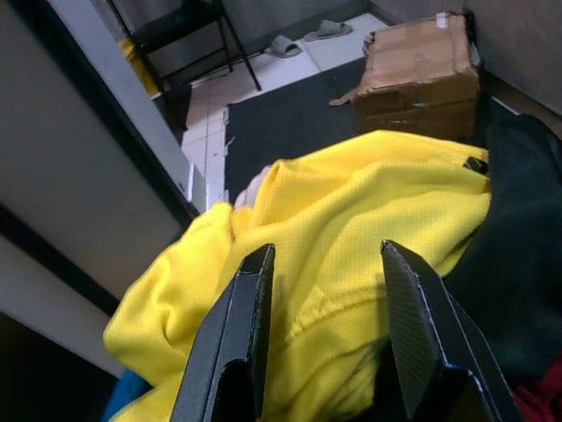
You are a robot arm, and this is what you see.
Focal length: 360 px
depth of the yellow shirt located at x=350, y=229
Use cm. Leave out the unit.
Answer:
13.6
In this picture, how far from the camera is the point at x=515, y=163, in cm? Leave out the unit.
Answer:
15.1
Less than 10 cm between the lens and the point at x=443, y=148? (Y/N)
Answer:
N
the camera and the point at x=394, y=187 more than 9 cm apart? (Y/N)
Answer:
Y
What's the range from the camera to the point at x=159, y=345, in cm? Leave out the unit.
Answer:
15.7
